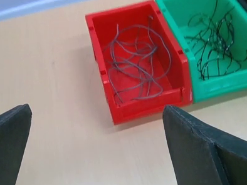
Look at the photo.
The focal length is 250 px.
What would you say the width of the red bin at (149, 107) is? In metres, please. 0.121 metres
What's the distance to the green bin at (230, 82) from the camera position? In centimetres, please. 35.4 centimetres
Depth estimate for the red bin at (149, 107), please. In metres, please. 0.353 metres
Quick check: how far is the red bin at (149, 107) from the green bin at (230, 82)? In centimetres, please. 12.4 centimetres
